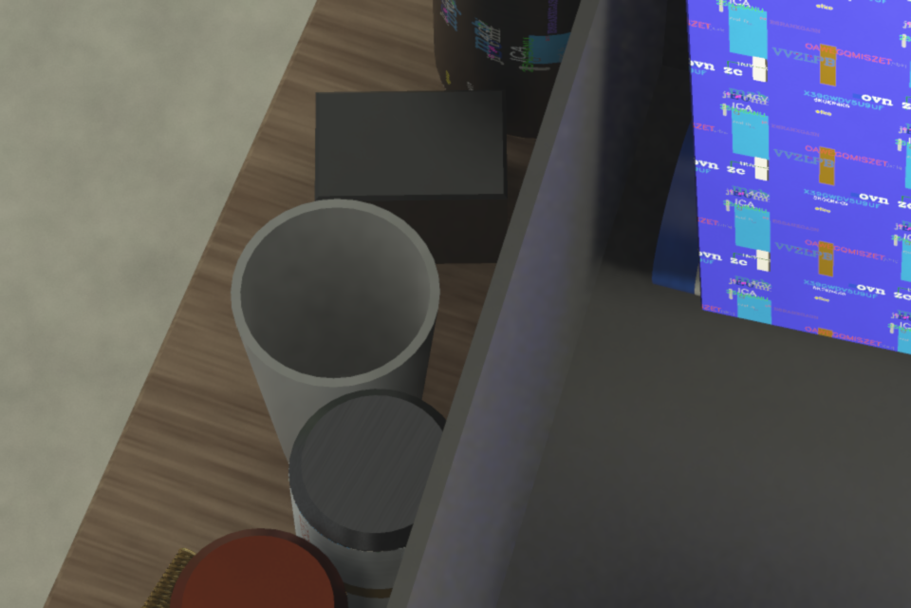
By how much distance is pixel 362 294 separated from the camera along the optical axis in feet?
3.884

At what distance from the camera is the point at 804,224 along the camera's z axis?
110.7cm

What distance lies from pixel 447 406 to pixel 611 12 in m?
0.197

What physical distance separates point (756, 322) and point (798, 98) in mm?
202

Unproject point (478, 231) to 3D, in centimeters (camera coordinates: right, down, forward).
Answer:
(0.8, -2.5, 122.9)

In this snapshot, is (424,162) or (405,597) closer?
(405,597)

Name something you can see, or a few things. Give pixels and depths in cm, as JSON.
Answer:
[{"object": "block", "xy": [420, 163], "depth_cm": 121.3}]

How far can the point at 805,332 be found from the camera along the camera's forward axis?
4.058 feet

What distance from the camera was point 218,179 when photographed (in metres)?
2.170

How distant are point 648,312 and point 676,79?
93mm

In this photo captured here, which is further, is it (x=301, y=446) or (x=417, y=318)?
(x=417, y=318)

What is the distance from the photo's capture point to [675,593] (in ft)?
3.921

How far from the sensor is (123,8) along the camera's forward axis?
2.223 m

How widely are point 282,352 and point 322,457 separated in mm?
124

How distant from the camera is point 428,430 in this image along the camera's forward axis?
1.079 metres

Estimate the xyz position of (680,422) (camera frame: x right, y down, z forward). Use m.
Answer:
(0.077, 0.040, 1.222)

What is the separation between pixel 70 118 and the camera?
7.182 ft

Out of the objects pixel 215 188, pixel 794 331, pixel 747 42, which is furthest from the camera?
pixel 215 188
